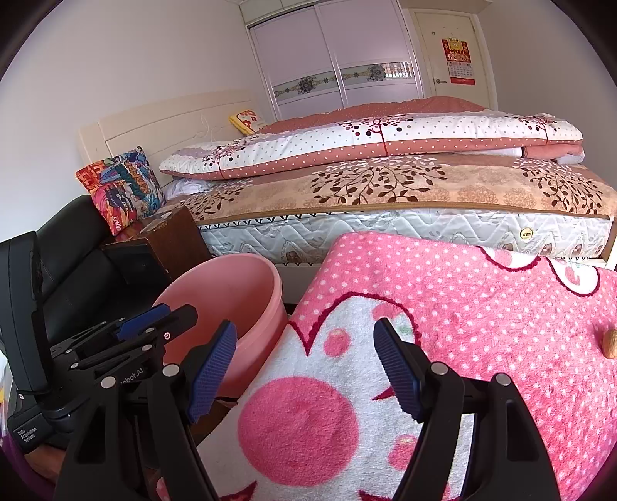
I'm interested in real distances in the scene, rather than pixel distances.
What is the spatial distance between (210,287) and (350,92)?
2.647m

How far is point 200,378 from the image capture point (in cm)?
7.3

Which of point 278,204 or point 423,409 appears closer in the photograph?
point 423,409

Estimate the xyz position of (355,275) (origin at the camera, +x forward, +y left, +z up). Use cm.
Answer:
(30.3, -6.4, -1.8)

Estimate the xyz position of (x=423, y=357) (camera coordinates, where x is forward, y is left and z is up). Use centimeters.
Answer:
(8.4, -4.8, -3.9)

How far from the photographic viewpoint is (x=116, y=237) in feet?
2.379

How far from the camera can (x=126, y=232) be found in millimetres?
744

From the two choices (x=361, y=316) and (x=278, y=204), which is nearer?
(x=361, y=316)

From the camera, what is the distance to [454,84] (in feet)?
6.524

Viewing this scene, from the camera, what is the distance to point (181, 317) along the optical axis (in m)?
0.158

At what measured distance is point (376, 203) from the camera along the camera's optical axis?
0.513 meters

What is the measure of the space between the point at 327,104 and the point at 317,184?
2.295 metres

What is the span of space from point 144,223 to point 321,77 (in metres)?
2.440

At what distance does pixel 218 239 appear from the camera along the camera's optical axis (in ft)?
2.451

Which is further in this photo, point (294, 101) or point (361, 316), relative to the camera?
point (294, 101)

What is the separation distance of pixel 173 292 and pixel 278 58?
2.924 meters

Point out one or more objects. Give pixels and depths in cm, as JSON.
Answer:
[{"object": "bucket", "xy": [247, 293], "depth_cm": 41.3}, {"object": "blanket", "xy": [482, 308], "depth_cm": 21.2}]

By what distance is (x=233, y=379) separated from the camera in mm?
248
